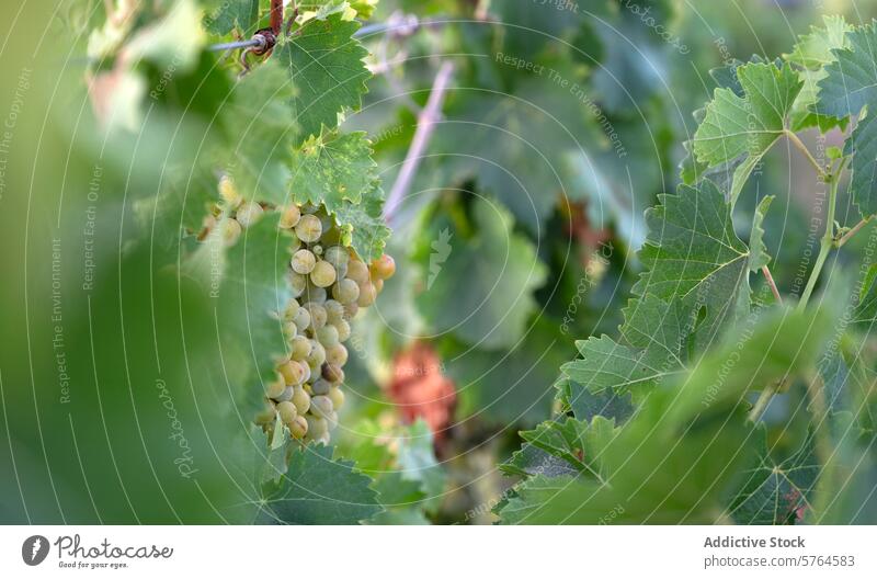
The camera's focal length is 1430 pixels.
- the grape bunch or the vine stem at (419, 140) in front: the grape bunch
